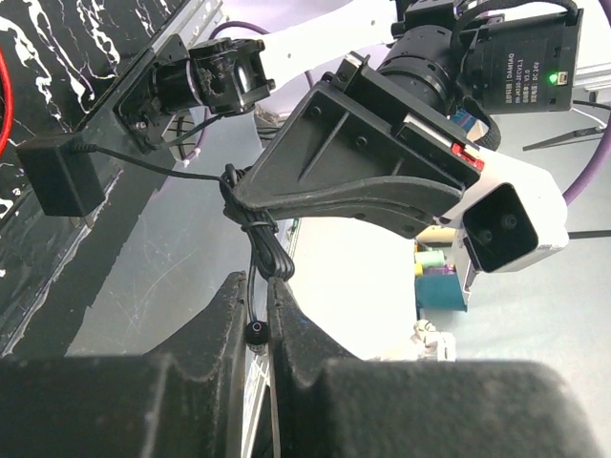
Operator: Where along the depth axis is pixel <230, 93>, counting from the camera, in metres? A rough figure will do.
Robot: 0.47 metres.
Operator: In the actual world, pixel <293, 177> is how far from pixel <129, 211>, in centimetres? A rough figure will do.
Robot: 32 centimetres.
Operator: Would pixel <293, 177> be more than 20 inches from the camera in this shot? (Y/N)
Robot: N.
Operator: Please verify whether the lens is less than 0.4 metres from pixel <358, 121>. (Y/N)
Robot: Y.
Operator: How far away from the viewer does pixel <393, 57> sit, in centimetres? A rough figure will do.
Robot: 28 centimetres.
